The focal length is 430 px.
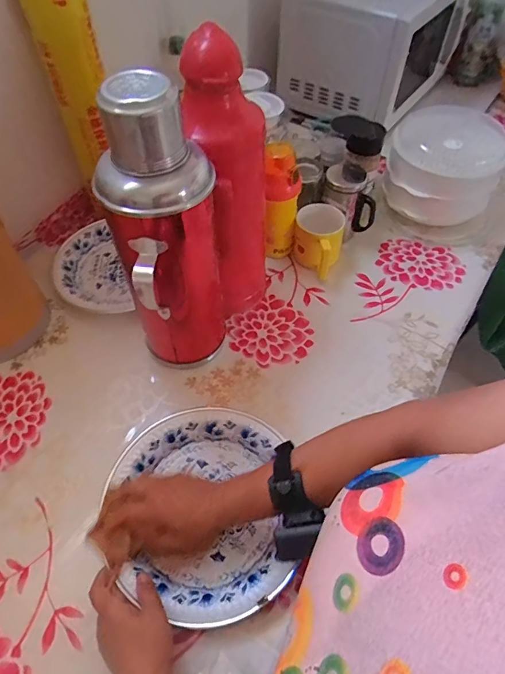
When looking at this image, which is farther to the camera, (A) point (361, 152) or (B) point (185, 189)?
(A) point (361, 152)

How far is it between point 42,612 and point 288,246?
64.0 centimetres

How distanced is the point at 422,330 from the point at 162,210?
0.481 meters

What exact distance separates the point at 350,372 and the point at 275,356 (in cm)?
11.9

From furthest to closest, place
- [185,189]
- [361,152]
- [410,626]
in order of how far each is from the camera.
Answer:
[361,152] → [185,189] → [410,626]

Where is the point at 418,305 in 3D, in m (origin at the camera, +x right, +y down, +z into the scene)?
(0.287, -0.054, 0.744)

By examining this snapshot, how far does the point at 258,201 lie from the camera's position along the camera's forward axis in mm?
619

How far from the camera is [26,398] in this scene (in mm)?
640

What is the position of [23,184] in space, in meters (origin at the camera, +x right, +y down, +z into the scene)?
(-0.397, -0.266, 0.750)

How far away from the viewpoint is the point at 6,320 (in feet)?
2.039

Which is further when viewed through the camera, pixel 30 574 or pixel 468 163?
pixel 468 163

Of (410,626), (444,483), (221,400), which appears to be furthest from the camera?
(221,400)

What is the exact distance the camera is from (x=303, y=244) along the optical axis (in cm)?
76.9

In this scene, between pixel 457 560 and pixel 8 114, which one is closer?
pixel 457 560

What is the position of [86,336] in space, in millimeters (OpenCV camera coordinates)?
(-274, 0, 715)

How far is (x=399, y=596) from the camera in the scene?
0.738ft

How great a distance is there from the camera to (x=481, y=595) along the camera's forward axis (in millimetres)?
198

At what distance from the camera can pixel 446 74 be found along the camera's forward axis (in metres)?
1.230

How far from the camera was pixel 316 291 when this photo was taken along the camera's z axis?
762 mm

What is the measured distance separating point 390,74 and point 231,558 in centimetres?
96.4

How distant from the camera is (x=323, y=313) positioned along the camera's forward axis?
0.737m

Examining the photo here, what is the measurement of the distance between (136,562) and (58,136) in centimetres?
68.2

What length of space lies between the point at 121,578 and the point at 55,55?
696 millimetres
